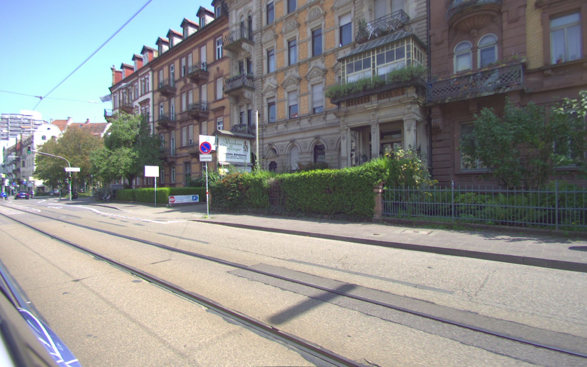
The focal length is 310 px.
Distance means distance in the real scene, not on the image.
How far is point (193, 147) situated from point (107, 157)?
8650 millimetres

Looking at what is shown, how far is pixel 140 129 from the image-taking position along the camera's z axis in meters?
33.4

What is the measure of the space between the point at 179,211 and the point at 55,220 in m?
6.66

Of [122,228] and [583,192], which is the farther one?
[122,228]

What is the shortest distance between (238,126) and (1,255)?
17810 millimetres

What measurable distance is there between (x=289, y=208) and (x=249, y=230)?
2.82 m

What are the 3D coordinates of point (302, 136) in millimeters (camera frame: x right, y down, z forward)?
(950, -3085, 21015)

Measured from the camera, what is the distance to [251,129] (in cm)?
2415

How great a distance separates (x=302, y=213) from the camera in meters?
13.2

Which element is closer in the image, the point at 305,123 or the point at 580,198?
the point at 580,198

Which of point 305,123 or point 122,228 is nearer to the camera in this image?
point 122,228

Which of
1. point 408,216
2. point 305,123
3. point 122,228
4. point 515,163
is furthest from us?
point 305,123

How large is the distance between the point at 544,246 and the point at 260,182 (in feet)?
35.7

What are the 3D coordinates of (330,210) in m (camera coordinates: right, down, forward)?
(1.68, 1.10, 12.22)

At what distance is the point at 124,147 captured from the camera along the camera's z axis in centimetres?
3087

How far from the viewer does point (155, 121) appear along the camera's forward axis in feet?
118

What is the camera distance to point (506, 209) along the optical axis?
8.65 meters

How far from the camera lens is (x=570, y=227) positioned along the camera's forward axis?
7590 millimetres

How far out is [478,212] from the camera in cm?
1022

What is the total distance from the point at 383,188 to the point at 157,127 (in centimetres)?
3178

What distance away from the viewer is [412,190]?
33.1ft

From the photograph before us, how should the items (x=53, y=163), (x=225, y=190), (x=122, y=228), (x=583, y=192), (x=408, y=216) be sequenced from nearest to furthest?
(x=583, y=192) < (x=408, y=216) < (x=122, y=228) < (x=225, y=190) < (x=53, y=163)

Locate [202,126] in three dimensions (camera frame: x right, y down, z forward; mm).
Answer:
(-8473, -5281, 29757)
